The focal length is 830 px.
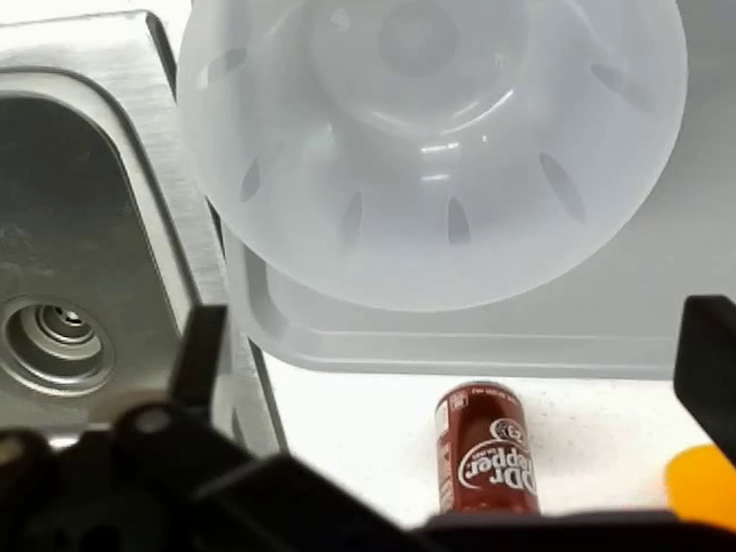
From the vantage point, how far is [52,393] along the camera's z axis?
75.8 cm

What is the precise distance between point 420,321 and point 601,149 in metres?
0.176

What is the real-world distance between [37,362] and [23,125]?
0.257m

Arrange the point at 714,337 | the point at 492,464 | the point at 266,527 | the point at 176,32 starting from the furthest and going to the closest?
the point at 492,464
the point at 176,32
the point at 714,337
the point at 266,527

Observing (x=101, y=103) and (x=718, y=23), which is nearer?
(x=718, y=23)

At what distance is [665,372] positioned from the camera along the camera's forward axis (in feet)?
1.686

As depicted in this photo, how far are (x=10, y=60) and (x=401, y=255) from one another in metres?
0.227

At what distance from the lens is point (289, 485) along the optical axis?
0.306 ft

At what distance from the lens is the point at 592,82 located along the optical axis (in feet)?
1.264

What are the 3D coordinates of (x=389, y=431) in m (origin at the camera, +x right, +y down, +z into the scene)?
(0.013, 0.106, 0.579)

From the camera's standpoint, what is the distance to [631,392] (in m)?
0.550

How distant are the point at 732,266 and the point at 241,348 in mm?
292

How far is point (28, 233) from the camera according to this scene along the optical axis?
0.645m

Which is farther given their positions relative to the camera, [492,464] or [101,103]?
[492,464]

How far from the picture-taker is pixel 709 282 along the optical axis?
0.492 m

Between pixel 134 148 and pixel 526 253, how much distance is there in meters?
0.217

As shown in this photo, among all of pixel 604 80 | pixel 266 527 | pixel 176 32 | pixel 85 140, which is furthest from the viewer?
pixel 85 140

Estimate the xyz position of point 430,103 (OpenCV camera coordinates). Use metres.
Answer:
(0.031, -0.089, 0.428)

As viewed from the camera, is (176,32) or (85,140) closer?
(176,32)

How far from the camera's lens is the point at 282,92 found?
407mm

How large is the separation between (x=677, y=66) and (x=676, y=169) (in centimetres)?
11.4

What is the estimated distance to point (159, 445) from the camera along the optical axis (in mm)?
108

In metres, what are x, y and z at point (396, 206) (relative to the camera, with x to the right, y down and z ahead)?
(0.014, -0.036, 0.432)
